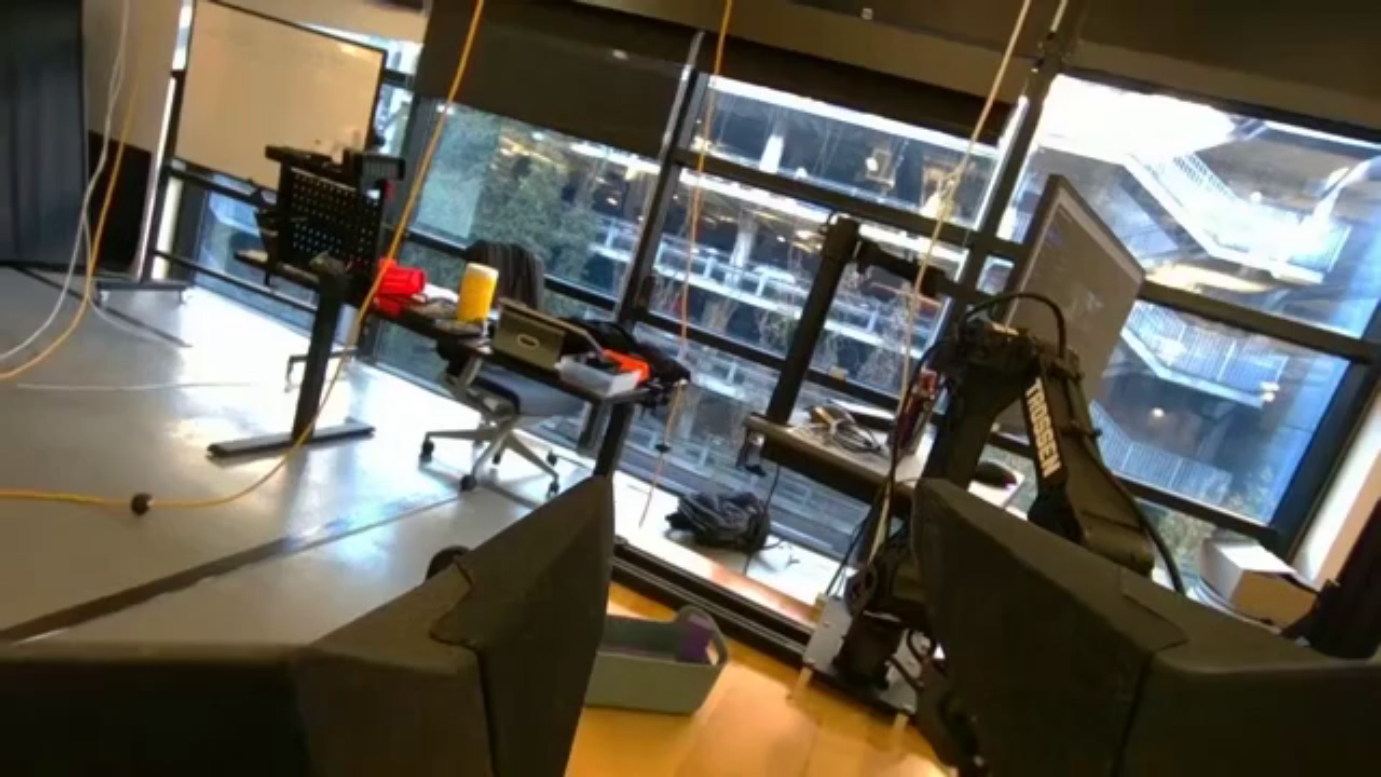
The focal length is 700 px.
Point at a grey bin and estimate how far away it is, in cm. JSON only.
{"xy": [654, 676], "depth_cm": 60.7}
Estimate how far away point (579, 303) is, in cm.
387.1
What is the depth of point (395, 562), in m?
2.31
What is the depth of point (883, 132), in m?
3.31
